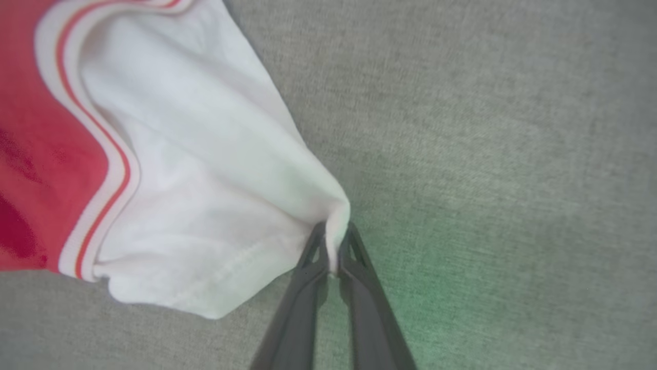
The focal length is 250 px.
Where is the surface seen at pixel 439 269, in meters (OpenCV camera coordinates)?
(0.045, 0.034, 0.103)

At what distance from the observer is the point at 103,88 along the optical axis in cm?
10.0

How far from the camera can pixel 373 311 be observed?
0.061 meters

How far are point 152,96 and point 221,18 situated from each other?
1.66 inches

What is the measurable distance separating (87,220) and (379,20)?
0.482 feet

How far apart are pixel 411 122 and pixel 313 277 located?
0.071m

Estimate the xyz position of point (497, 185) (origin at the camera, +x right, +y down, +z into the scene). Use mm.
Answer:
(67, 0, 100)

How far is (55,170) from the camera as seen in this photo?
0.107 m

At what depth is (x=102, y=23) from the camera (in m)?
0.098

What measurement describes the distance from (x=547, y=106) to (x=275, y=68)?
111 millimetres

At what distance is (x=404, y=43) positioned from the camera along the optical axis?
0.339ft

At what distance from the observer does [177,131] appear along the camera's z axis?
99 millimetres

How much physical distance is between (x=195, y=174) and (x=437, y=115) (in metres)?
0.100

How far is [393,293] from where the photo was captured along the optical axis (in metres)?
0.105

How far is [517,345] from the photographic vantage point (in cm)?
10.3

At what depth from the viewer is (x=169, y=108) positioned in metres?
0.098

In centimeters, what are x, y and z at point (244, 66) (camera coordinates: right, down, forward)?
(-3.4, -4.8, 10.3)
